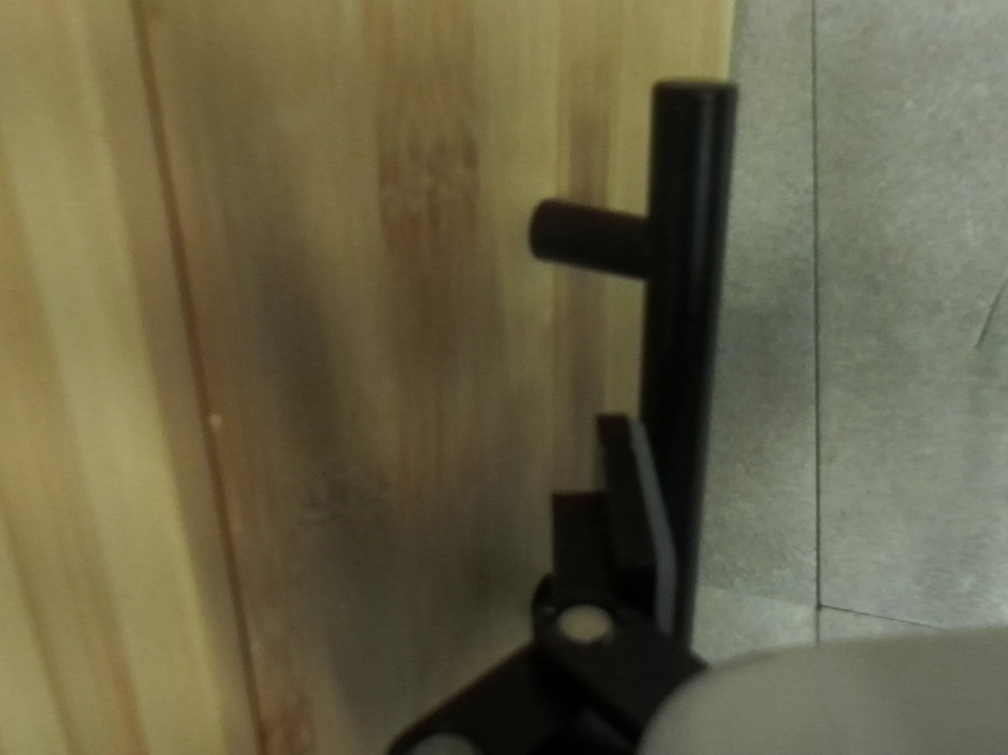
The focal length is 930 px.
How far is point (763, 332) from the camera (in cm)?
23.5
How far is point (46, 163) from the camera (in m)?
0.088
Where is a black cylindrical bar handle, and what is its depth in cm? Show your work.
Position in the image: (584, 235)
Endpoints: (529, 225), (647, 249)
Apparent span = sqrt((647 - 529)^2 + (249 - 225)^2) = 120 px
Actual span: about 2.0 cm
Distance from the camera = focal length * actual span / apparent span = 930 * 2.0 / 120 = 15.5 cm
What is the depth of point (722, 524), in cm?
26.3
